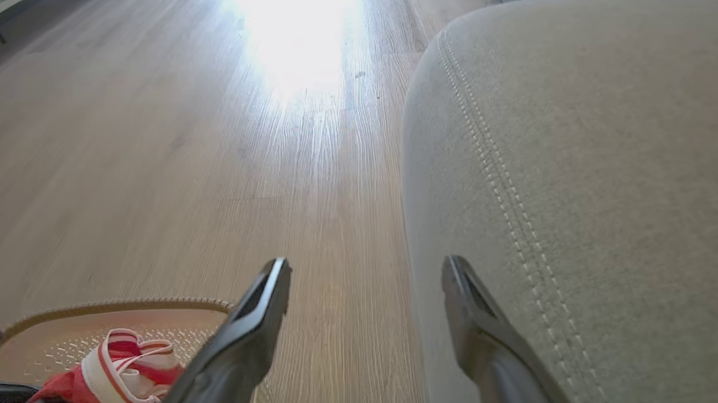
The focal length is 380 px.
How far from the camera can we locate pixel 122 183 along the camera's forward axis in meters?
0.75

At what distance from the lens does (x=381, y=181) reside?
0.70m

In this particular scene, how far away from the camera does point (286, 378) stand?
0.46 metres

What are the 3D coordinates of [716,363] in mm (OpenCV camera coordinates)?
(117, 53, 119)

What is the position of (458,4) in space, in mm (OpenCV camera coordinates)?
(349, -690, 1319)

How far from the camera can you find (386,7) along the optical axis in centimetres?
134.3

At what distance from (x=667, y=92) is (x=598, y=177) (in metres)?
0.08

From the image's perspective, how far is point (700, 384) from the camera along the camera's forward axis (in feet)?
0.38

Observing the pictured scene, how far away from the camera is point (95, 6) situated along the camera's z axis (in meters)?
1.66

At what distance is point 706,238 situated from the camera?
145 mm

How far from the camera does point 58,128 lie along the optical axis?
926 millimetres

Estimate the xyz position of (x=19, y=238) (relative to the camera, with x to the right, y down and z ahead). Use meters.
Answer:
(-0.612, 0.066, 0.668)

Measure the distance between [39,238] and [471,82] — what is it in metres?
0.77

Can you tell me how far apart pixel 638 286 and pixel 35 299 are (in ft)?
2.46

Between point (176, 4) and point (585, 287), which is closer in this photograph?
point (585, 287)

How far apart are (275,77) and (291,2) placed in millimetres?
608

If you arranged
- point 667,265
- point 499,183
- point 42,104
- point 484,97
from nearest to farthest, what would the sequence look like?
point 667,265 < point 499,183 < point 484,97 < point 42,104

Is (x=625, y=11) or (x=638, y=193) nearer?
(x=638, y=193)

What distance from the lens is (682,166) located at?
0.17 meters

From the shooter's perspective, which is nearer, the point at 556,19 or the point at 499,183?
the point at 499,183

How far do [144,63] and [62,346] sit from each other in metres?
1.05

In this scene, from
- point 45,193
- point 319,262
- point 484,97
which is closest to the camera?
point 484,97

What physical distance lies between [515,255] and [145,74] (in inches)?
48.46
